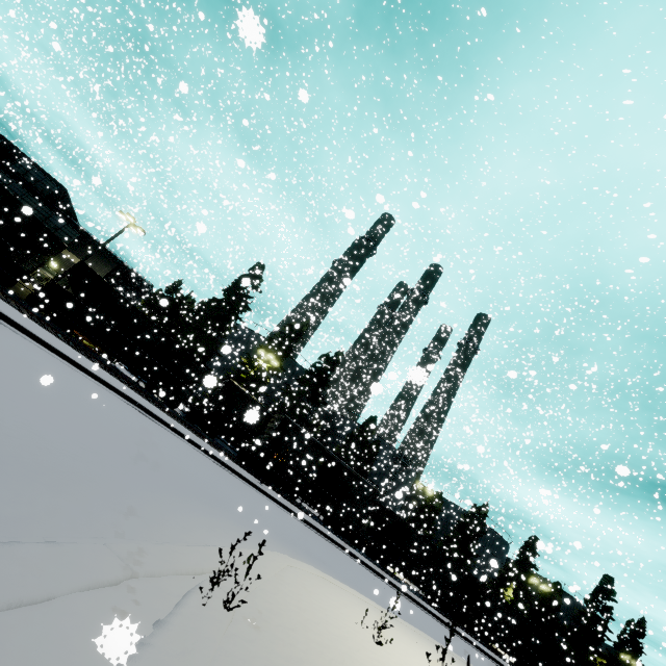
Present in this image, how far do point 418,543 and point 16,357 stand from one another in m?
32.6

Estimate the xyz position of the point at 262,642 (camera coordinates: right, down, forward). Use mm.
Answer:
(-525, 2313, 2488)

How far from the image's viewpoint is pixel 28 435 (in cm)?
379

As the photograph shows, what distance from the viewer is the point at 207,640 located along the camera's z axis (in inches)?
77.2

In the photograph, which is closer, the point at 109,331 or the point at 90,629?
the point at 90,629

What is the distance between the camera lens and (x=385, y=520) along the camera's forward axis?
29125mm

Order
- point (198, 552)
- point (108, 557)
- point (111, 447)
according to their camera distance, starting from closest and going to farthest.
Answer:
point (108, 557), point (198, 552), point (111, 447)

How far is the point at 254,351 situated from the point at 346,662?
40555 millimetres

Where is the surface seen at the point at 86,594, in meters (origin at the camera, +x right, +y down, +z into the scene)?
(-1.24, 1.32, 1.67)

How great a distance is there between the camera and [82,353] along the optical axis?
1852cm

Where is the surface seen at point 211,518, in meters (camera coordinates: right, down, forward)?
(-2.24, 3.44, 6.16)

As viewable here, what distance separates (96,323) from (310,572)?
77.9ft

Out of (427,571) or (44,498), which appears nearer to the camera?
(44,498)

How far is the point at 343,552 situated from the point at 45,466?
66.8ft

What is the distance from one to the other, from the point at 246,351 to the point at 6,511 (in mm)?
41099

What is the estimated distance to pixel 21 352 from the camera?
8.23m

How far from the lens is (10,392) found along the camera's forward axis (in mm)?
4812

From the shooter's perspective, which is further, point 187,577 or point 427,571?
point 427,571

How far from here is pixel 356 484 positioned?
28.5 meters

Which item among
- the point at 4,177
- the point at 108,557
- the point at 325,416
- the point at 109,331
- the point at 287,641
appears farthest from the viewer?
the point at 325,416

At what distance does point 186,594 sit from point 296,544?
9637mm

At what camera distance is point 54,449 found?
399cm

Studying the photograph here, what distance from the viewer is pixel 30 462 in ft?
10.7
